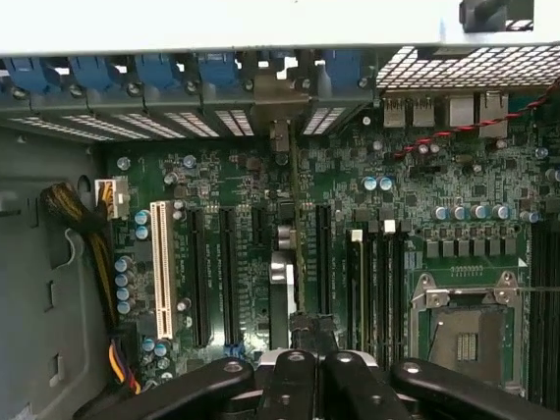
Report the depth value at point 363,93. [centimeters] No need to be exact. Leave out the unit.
14

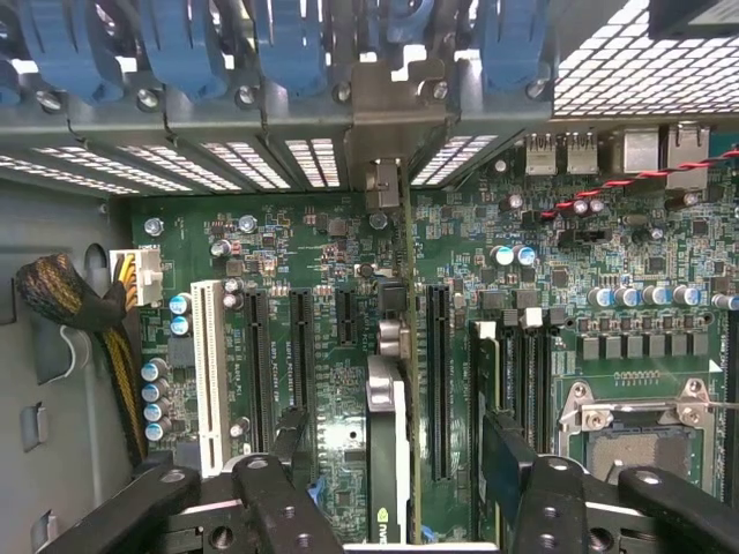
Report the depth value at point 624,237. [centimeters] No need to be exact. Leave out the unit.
21

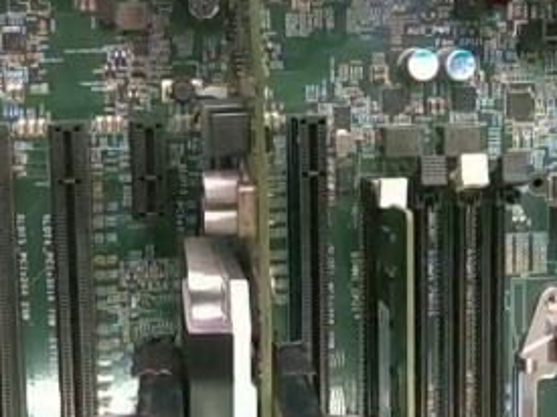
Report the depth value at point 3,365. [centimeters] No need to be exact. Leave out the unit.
21

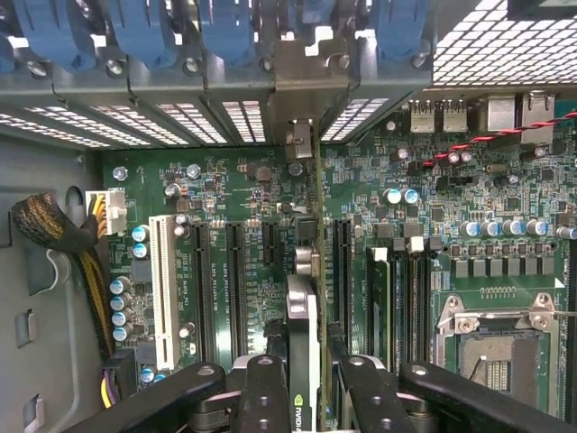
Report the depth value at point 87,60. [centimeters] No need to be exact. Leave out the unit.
9

